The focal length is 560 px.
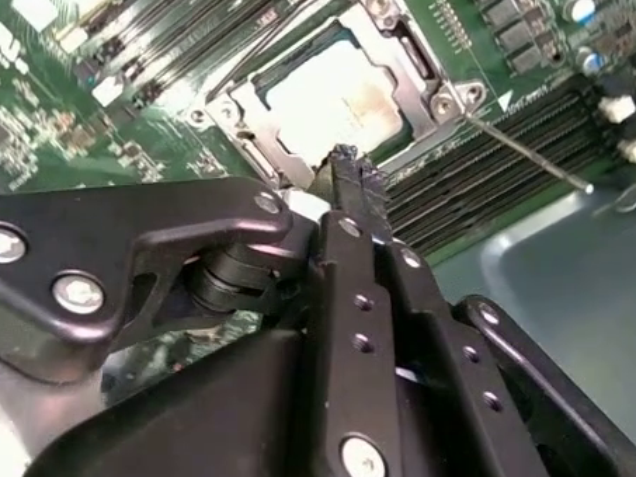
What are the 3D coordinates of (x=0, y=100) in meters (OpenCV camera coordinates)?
(-0.127, -0.055, 0.217)

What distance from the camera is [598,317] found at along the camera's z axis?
194 millimetres

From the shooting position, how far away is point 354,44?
0.200 meters

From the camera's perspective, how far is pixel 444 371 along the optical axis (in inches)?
3.49

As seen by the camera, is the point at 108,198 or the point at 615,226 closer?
the point at 108,198

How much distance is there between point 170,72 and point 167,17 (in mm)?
20

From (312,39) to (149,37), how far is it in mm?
60

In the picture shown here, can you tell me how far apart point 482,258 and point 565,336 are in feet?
0.193

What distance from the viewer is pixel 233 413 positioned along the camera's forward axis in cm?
6.9

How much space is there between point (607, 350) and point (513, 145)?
0.088m

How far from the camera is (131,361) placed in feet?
1.005

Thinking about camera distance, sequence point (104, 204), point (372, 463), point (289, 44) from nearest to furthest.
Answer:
point (372, 463), point (104, 204), point (289, 44)

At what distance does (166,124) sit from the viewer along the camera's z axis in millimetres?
223

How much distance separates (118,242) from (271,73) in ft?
0.465

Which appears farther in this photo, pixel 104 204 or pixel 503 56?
pixel 503 56

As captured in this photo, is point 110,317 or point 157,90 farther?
point 157,90

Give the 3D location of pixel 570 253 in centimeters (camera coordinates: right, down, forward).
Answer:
(10.0, 0.6, 22.4)

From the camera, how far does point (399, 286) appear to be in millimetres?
112

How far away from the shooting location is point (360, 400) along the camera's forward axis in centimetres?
7.1

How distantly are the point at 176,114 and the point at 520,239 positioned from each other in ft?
0.511

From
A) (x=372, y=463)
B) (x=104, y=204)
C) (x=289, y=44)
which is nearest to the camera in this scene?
(x=372, y=463)

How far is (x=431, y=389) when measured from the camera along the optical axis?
3.54 inches

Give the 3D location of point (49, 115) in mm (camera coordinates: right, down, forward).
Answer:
(-109, -50, 220)
